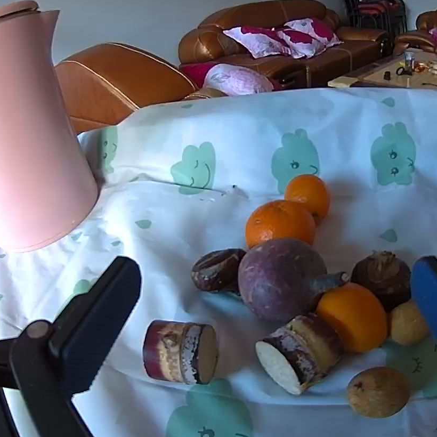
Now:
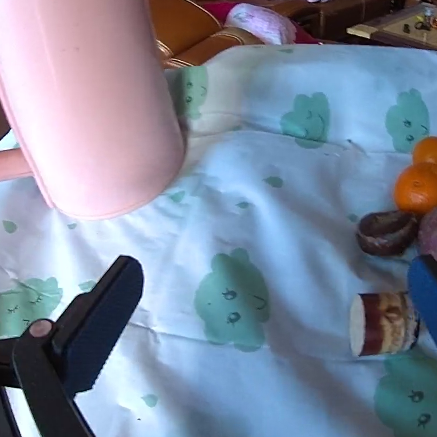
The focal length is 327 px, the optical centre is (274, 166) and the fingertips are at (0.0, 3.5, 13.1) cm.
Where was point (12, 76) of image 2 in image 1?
out of view
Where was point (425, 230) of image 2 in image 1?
[240, 266]
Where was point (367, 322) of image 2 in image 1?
[145, 343]
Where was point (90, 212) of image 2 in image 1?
[14, 245]
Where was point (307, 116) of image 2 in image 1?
[194, 165]
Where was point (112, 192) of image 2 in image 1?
[28, 230]
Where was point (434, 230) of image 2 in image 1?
[243, 266]
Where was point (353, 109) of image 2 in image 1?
[238, 155]
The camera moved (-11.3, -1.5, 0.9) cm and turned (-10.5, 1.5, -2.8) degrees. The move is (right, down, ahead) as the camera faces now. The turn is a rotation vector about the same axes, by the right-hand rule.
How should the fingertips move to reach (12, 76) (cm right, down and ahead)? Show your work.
Match in image 1: out of view, so can't triangulate
Depth by eye ≈ 15.3 cm
Right of the camera ≈ -16.8 cm
Down from the camera ≈ -5.8 cm
From the fingertips = (right, down, depth) − fingertips = (-16.8, -5.8, 15.3) − (0.0, 3.5, 13.1) = (-16.8, -9.3, 2.2) cm
Between the fingers? no
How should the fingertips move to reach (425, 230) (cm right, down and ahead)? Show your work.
Match in image 1: (240, 266)
Lens distortion: too large to triangulate
Depth by eye ≈ 17.3 cm
Right of the camera ≈ 8.7 cm
Down from the camera ≈ 3.7 cm
From the fingertips = (right, down, depth) − fingertips = (8.7, 3.7, 17.3) − (0.0, 3.5, 13.1) = (8.7, 0.2, 4.2) cm
Between the fingers? no
